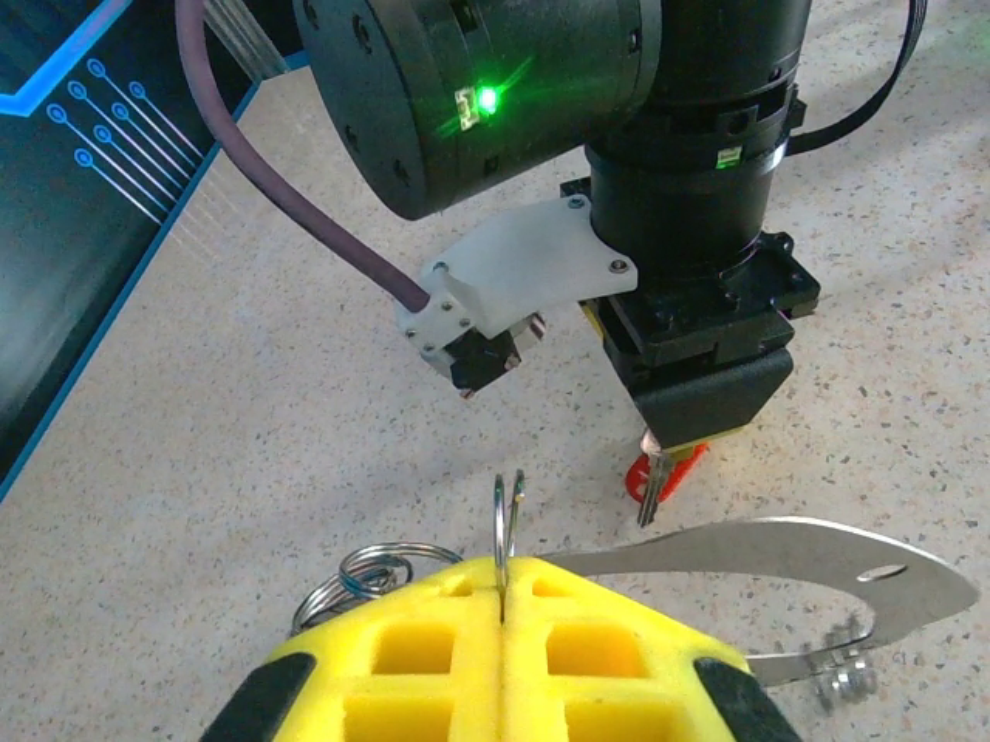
**Question:** If I drag the small green light near x=486, y=96 straight away from the small key near x=661, y=464, which way does it move in the image, right or left?
**Answer:** Left.

**Question:** Suppose the picture is drawn on a screen starting at its bottom row. Which shows up first, the small green light near x=486, y=96 or the small key near x=661, y=464?
**Answer:** The small key.

**Question:** Splitting the picture with one vertical line so the small key near x=661, y=464 and the small green light near x=486, y=96 land on different sides, which side gets the small key near x=661, y=464: left or right?
**Answer:** Right.

